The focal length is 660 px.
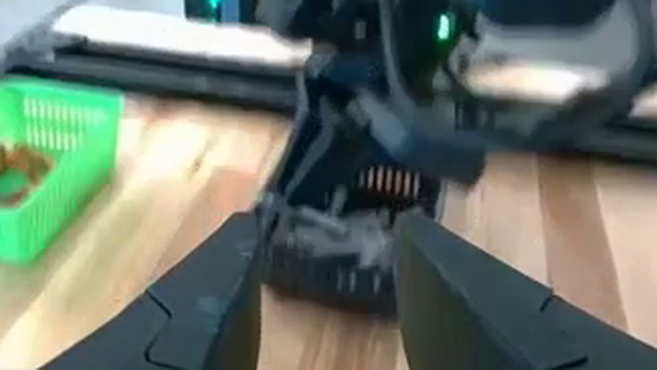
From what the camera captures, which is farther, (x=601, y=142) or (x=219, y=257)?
(x=601, y=142)

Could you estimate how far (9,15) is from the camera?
2928 mm

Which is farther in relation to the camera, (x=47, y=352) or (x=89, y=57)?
(x=89, y=57)

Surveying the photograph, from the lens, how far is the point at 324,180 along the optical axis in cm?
40.3

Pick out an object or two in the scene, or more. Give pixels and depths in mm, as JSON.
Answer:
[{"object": "tray", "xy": [330, 265], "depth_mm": 386}]

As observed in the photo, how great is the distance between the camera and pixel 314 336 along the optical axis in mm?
396

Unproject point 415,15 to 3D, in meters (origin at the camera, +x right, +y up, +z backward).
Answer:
(0.044, 0.087, -0.335)

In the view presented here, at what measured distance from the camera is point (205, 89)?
1.984 ft

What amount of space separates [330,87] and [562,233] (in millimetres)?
220

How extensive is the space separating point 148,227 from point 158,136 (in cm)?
12.4

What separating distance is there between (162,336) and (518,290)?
4.1 centimetres

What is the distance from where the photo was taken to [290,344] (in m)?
0.389

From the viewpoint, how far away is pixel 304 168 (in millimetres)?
403

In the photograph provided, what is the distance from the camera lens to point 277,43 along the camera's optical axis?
711mm

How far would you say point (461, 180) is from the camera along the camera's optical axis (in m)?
0.323

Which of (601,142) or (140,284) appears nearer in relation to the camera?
(140,284)

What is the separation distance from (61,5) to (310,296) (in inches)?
121.48

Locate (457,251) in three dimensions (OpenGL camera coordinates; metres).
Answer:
(0.017, -0.009, -0.090)
